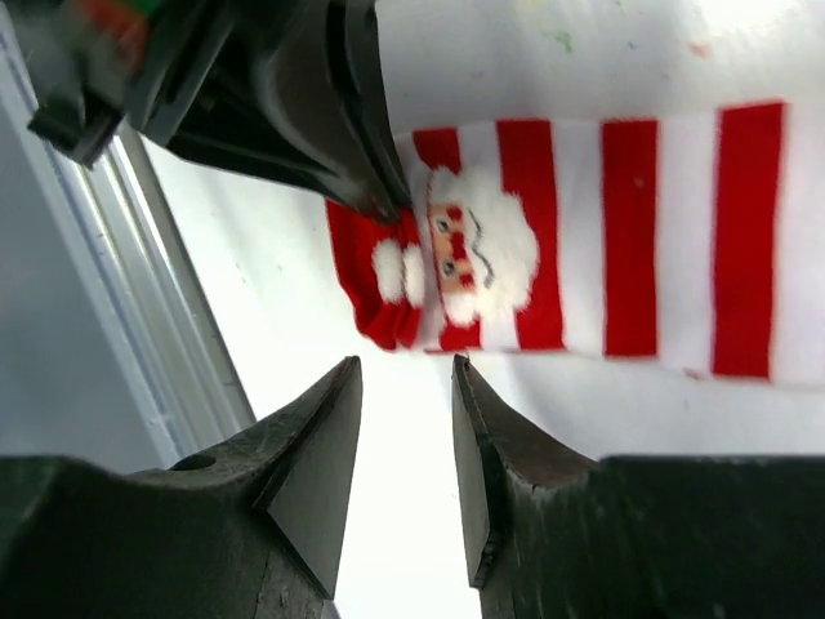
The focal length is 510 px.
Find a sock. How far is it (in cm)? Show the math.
Location: (649, 239)
Edge pixels: (576, 121), (576, 352)
Apparent span = 352 - 121 = 231 px
Real span ≈ 7.9 cm
Distance from the camera = focal length * real span / apparent span = 510 * 7.9 / 231 = 17.4 cm
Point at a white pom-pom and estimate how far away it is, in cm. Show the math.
Location: (388, 263)
Edge pixels: (388, 239), (388, 302)
Apparent span = 302 - 239 = 63 px
Real span ≈ 2.4 cm
Distance from the camera = focal length * real span / apparent span = 510 * 2.4 / 63 = 19.4 cm
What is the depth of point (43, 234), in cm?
33.5
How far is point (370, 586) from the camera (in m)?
0.28
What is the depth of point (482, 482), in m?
0.08
